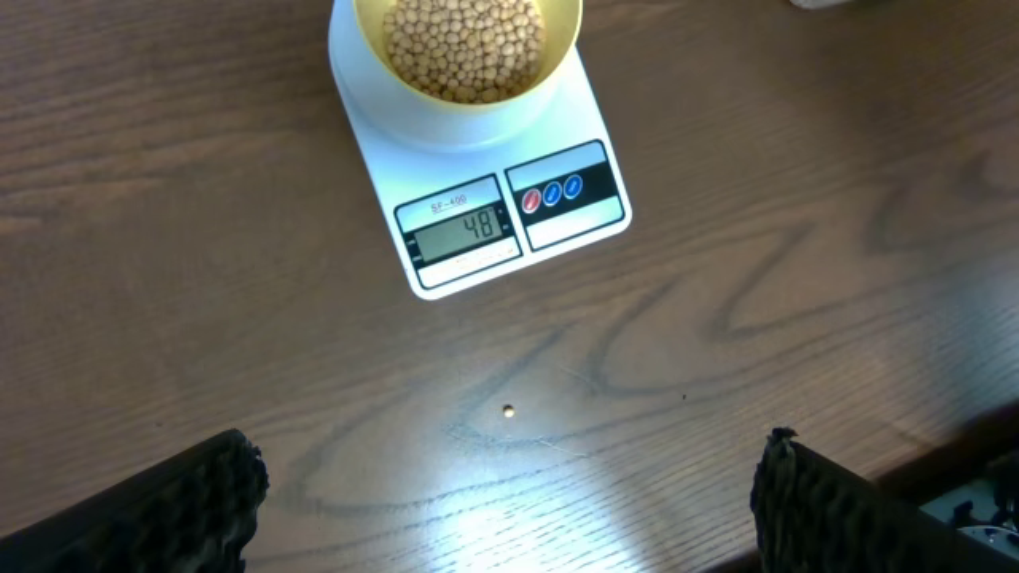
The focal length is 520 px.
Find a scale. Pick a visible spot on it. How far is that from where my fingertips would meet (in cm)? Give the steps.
Where the fingertips would meet: at (509, 470), depth ≈ 9.5 cm
Scale: at (500, 190), depth ≈ 32.9 cm
Forward = object depth - fingertip depth = 32.9 - 9.5 = 23.4 cm
Right of the fingertips ≈ -0.8 cm
Down from the fingertips ≈ -9.6 cm
Distance = √(forward² + right² + down²) = √(23.4² + (-0.8)² + (-9.6)²) = 25.3 cm
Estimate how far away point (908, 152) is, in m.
0.39
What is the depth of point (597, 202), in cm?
33.9
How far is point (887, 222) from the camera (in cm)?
38.4
